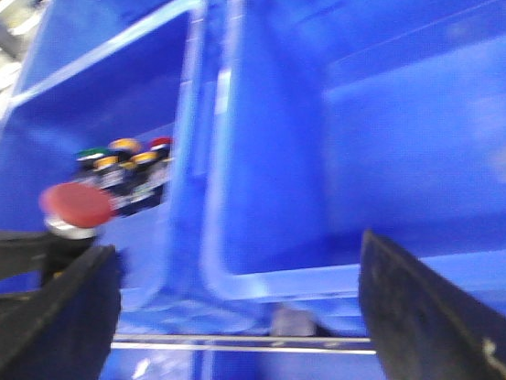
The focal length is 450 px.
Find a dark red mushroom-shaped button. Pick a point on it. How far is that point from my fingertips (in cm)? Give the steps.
Where the fingertips would meet: at (241, 273), depth ≈ 11.7 cm
Dark red mushroom-shaped button: at (80, 205), depth ≈ 24.3 cm
Forward = object depth − fingertip depth = 24.3 − 11.7 = 12.6 cm
Right of the fingertips ≈ -8.3 cm
Down from the fingertips ≈ -0.2 cm
Distance = √(forward² + right² + down²) = √(12.6² + (-8.3)² + (-0.2)²) = 15.1 cm
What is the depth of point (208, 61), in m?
0.447
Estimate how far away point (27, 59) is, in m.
0.771
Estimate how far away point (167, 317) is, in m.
0.391
